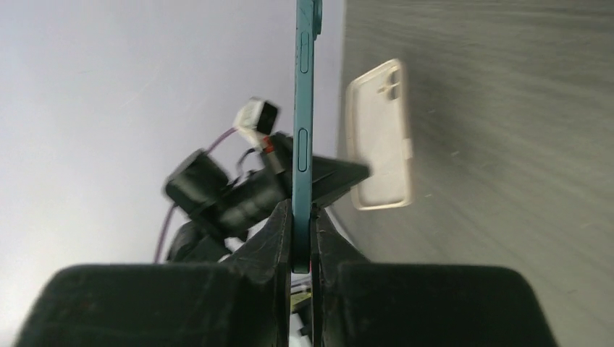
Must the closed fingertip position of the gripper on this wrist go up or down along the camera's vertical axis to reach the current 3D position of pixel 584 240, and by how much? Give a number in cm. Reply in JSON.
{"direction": "down", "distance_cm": 3.1}

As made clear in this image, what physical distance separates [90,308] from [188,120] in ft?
1.965

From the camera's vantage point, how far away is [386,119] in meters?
0.325

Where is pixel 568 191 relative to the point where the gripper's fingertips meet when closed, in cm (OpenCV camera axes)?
(19.6, -0.4, 8.1)

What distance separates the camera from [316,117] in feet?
2.230

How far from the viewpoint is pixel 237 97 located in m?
0.594

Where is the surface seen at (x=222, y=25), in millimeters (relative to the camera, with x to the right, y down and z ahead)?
(-145, -252, 525)

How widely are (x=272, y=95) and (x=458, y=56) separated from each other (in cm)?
38.1

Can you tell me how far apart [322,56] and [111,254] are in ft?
1.984

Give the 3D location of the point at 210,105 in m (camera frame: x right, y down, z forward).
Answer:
(-0.184, -0.129, 0.584)

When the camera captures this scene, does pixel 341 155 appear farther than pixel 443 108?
Yes

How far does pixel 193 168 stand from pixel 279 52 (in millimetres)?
316

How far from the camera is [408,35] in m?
0.371

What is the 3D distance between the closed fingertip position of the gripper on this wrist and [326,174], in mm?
201

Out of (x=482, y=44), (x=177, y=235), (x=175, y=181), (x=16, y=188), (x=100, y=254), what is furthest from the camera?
(x=100, y=254)

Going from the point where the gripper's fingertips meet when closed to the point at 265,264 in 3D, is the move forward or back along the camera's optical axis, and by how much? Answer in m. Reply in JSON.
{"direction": "back", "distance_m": 0.072}

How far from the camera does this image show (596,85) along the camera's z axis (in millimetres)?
203

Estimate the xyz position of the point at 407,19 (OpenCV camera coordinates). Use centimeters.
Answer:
(11.6, -18.3, 36.6)

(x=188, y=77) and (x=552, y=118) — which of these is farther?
(x=188, y=77)

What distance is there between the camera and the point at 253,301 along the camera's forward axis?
0.042 metres

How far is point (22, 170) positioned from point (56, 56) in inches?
8.26

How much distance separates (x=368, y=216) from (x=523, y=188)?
309 millimetres

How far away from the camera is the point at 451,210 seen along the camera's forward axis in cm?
35.3

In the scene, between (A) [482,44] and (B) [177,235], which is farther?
(B) [177,235]

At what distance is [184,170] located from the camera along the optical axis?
0.366 m

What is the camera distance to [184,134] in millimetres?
593

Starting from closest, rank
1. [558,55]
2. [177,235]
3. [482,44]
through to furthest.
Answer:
[558,55] → [482,44] → [177,235]
